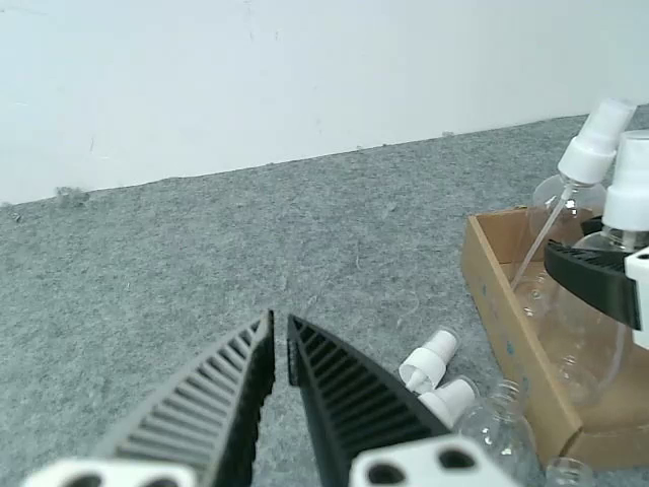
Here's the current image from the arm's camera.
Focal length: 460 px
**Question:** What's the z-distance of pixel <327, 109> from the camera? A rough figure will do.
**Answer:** 58 cm

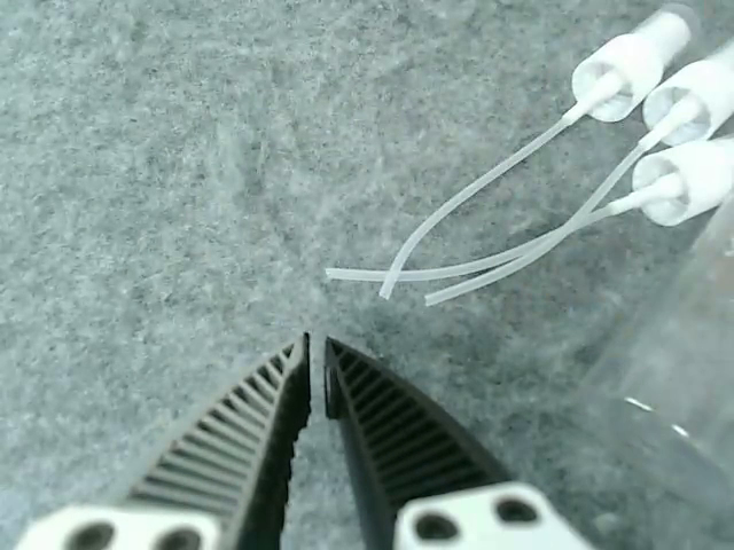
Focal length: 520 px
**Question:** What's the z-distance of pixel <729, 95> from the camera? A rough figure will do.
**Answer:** 16 cm

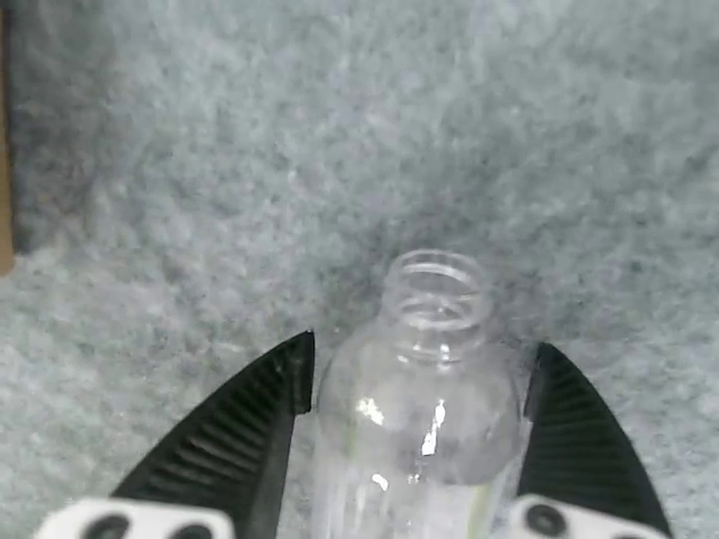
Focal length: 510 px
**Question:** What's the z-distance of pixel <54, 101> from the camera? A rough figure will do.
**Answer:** 11 cm

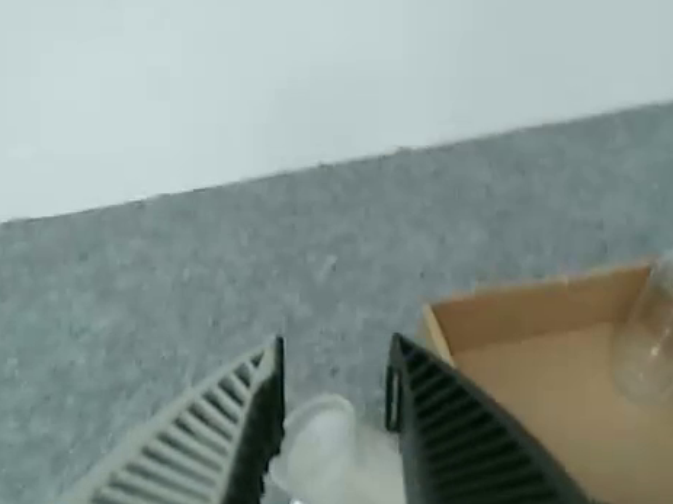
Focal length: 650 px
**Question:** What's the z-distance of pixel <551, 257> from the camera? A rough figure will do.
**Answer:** 40 cm

